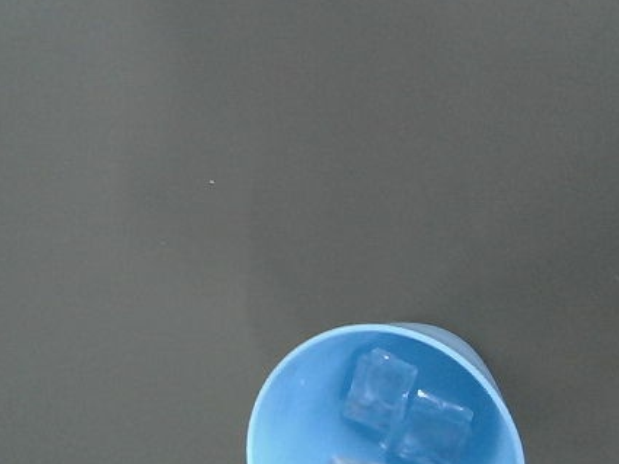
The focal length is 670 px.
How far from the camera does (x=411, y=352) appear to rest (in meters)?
0.264

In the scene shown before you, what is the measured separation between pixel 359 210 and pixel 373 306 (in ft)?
0.129

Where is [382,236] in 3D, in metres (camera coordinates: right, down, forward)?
(0.029, 0.002, 0.273)

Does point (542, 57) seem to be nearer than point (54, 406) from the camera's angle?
Yes

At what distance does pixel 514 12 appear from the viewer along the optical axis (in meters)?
0.258

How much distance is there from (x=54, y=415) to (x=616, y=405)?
0.242m

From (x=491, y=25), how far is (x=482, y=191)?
6.5 cm

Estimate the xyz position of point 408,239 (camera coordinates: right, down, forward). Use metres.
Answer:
(0.040, 0.003, 0.270)

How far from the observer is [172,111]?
302mm

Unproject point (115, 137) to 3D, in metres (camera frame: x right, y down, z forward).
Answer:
(-0.090, -0.044, 0.311)

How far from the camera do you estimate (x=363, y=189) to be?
27.6cm

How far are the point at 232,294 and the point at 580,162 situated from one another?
0.492ft

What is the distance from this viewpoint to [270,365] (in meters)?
0.287

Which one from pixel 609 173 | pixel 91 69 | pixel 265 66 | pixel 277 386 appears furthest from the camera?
pixel 91 69

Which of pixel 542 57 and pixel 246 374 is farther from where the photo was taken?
pixel 246 374

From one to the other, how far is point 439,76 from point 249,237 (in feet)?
0.340

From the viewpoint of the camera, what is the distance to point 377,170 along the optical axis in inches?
10.77

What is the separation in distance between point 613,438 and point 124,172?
229mm

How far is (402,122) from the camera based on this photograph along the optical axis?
0.271 m

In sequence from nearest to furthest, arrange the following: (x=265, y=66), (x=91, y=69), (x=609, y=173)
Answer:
(x=609, y=173)
(x=265, y=66)
(x=91, y=69)

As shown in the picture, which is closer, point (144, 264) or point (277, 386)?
point (277, 386)

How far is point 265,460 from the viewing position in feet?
0.675

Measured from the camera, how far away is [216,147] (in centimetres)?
29.5
